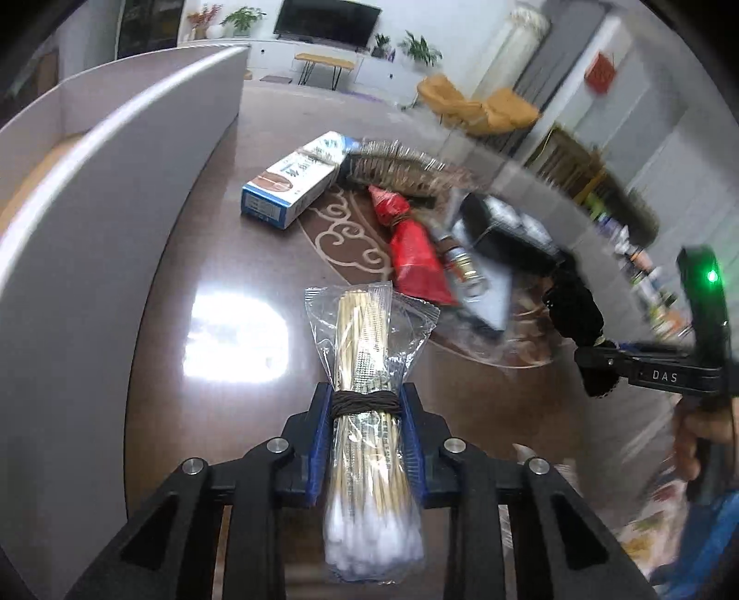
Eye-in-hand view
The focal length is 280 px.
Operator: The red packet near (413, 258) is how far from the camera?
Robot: The depth is 204 millimeters.
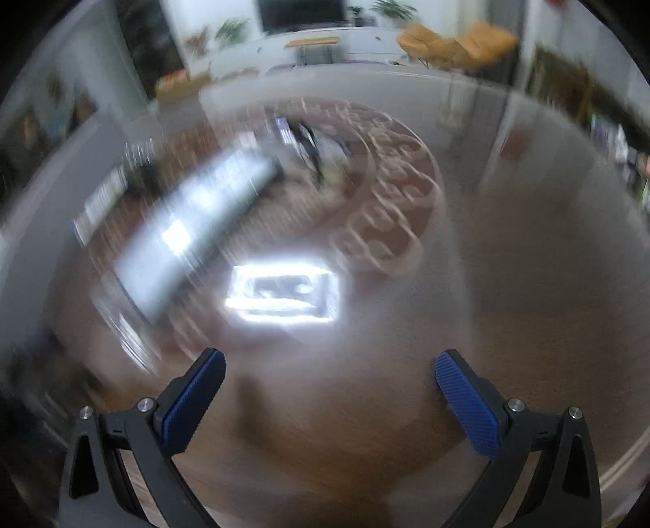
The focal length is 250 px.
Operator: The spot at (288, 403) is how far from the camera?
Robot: The depth is 112 millimeters.
